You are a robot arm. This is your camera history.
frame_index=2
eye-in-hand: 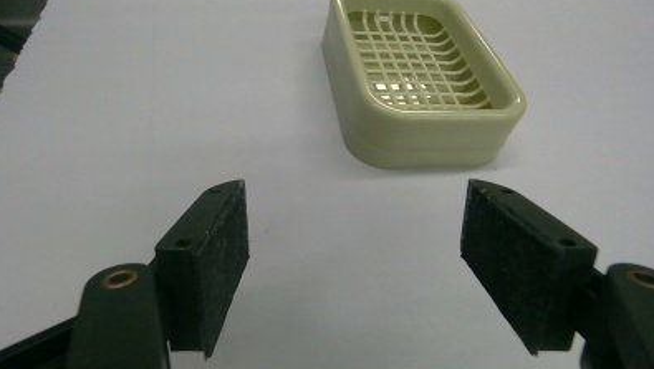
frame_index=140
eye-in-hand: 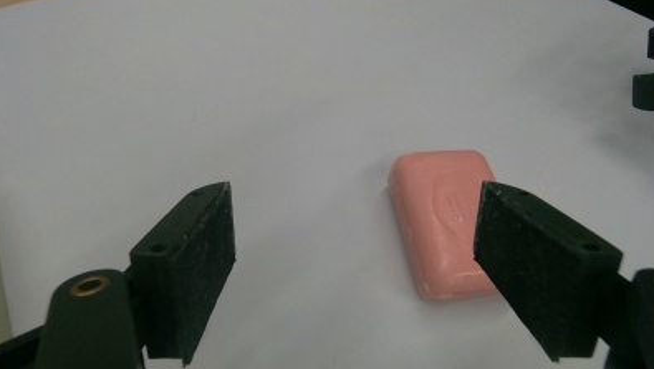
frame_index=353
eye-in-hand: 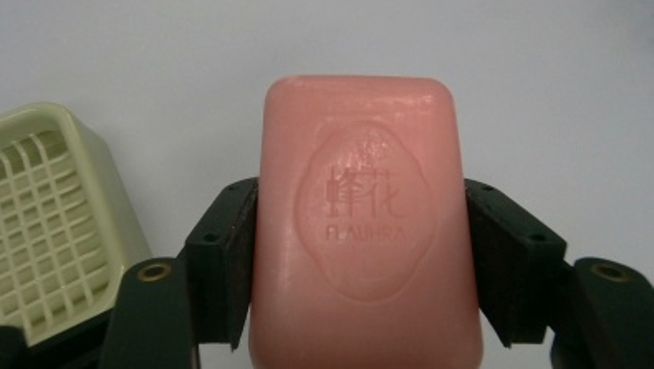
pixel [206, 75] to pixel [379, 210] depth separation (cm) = 15.1
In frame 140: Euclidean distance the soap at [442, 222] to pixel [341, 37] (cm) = 19.4
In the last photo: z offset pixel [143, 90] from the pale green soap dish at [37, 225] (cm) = 5.4
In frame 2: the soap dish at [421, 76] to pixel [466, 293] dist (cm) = 12.3
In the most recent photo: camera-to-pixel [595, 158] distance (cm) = 21.9
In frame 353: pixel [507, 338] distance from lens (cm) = 7.4
